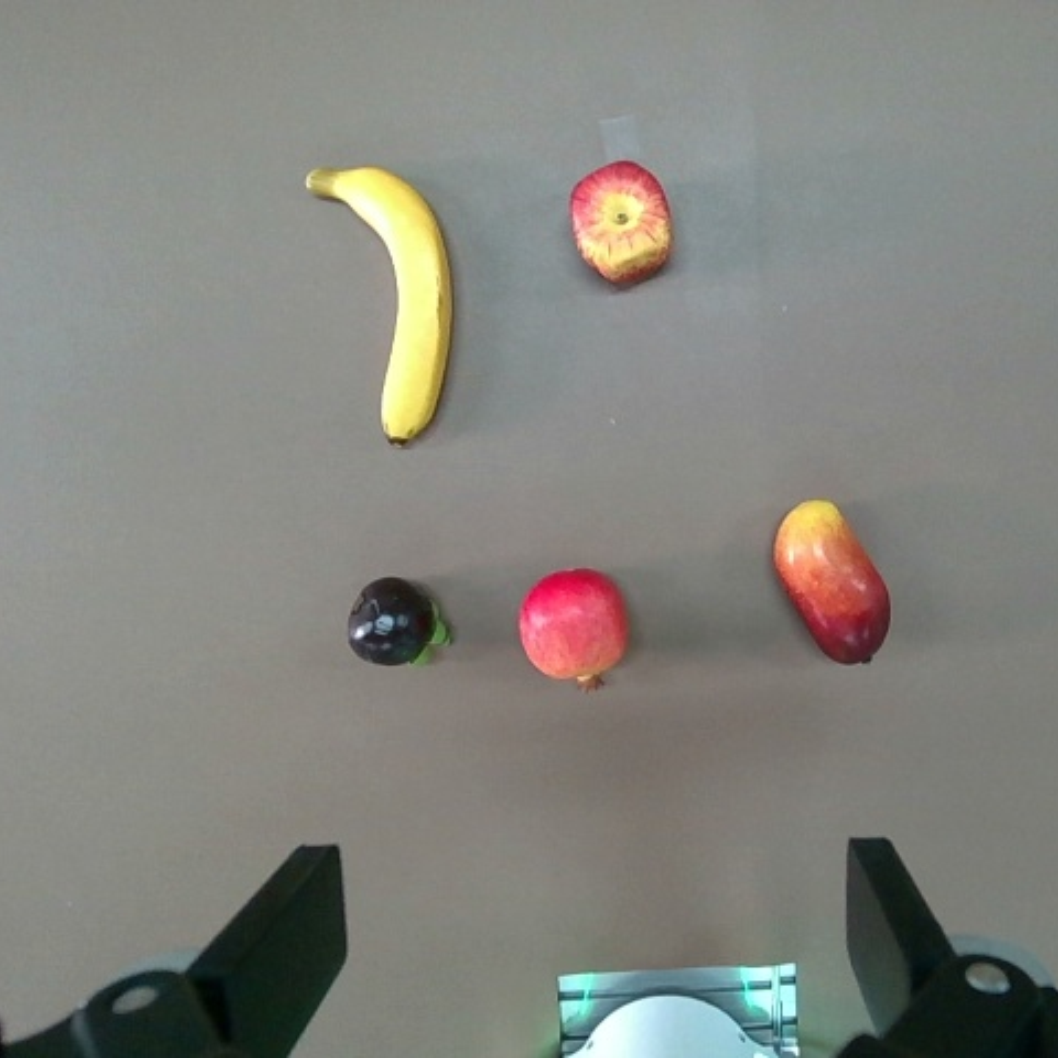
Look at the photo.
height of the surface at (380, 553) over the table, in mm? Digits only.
0
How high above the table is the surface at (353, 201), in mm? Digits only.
18
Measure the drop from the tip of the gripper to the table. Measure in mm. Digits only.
471
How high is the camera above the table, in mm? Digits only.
621
